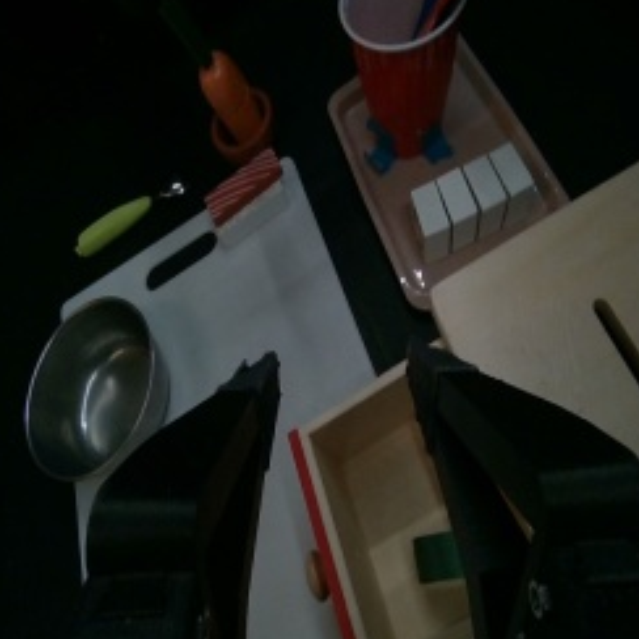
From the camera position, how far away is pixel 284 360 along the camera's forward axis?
0.374 metres

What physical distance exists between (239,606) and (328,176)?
0.373m

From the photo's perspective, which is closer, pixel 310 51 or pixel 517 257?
pixel 517 257

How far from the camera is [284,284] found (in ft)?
1.320

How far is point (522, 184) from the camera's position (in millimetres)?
335

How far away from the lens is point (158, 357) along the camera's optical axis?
0.370m

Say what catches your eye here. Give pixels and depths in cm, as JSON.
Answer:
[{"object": "drawer", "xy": [407, 506], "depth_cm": 30.5}]

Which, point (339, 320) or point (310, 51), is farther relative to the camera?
point (310, 51)

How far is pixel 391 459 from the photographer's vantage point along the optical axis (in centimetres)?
31.9

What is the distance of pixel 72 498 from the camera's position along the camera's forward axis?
0.380 m

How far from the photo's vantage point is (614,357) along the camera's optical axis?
20.7 centimetres

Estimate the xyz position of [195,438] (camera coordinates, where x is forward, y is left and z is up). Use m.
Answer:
(0.090, 0.027, -0.019)

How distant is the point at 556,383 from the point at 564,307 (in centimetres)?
3.4

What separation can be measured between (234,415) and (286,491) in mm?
250

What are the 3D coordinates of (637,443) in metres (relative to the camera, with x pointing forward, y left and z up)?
(0.192, -0.151, -0.044)

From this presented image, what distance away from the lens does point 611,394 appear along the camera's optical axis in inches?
7.98

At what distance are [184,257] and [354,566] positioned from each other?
0.306 m

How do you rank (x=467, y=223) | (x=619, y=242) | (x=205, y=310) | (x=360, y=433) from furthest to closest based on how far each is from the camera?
(x=205, y=310), (x=467, y=223), (x=360, y=433), (x=619, y=242)
